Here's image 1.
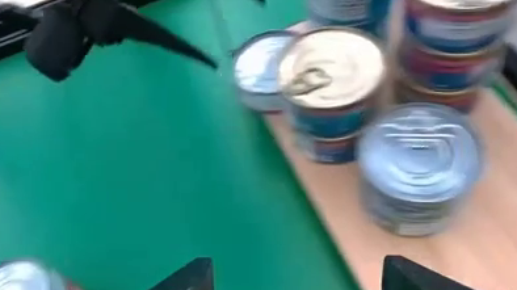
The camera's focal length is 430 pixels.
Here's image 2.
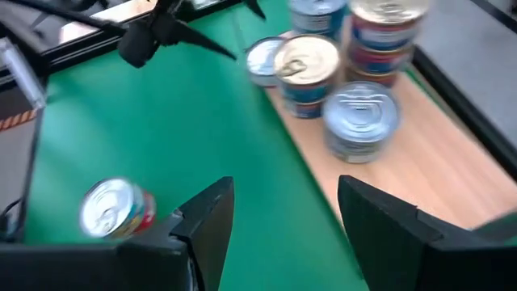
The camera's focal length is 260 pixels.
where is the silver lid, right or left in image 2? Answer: right
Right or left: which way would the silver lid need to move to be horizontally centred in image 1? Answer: left
